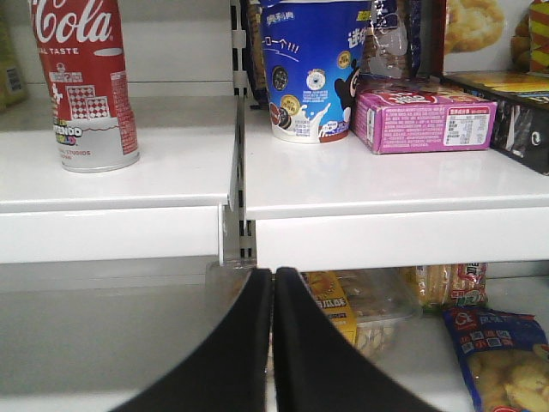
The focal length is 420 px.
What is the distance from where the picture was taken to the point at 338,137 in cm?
35.1

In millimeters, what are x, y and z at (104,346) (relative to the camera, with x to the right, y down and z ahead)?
(-224, 198, 557)

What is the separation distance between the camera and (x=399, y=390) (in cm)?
6.4

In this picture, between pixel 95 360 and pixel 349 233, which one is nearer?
pixel 349 233

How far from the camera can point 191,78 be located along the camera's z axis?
0.553 m

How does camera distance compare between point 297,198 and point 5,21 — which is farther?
point 5,21

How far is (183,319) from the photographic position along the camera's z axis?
0.600m

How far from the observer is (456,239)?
0.756 feet

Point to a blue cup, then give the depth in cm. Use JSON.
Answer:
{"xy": [313, 68], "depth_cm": 31.6}

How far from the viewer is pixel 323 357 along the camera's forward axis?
0.244 feet

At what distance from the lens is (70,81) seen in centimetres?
26.4

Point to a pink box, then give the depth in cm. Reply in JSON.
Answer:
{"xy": [425, 116], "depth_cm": 29.9}

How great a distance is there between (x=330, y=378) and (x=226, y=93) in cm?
52.8

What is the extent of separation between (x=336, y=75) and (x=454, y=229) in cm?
15.1

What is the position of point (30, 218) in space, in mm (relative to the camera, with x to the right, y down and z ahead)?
(-139, 13, 241)

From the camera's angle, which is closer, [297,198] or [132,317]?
[297,198]

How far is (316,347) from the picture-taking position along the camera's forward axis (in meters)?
0.078

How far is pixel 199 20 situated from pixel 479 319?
51.2cm

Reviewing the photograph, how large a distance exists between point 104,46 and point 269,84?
130 millimetres
